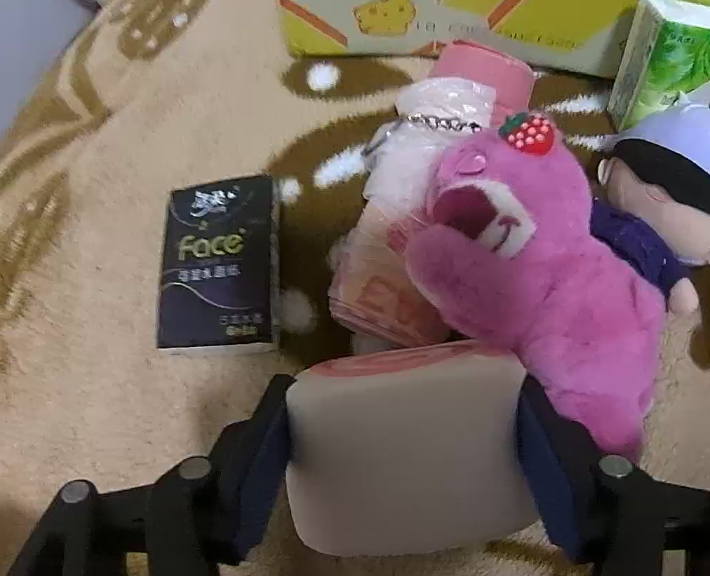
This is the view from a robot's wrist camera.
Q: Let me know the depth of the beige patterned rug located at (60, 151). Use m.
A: about 0.227 m
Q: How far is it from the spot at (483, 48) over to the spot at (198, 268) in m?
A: about 0.153 m
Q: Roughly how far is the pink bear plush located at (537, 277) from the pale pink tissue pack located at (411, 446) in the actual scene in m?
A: about 0.056 m
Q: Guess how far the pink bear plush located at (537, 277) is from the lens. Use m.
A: about 0.110 m
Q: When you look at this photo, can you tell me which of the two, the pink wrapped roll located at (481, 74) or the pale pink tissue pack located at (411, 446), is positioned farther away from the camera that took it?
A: the pink wrapped roll
